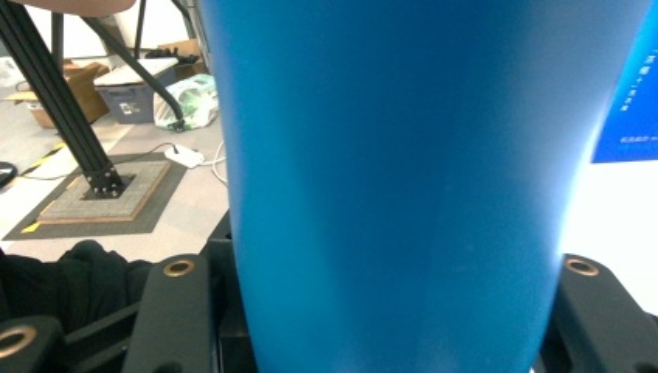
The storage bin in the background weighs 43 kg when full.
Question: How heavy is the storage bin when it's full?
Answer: 43 kg

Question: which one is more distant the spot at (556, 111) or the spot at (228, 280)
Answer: spot at (228, 280)

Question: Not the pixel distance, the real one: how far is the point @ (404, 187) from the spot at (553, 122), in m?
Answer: 0.02

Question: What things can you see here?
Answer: A large blue object, black gripper parts, a black metal post on a base, a power strip, cardboard boxes, a storage bin and a plastic bag.

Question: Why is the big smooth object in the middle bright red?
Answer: It isn't red; the big smooth object in the middle is blue.

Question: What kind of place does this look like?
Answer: It looks like an indoor workspace with a pale tiled floor and boxes stored in the background.

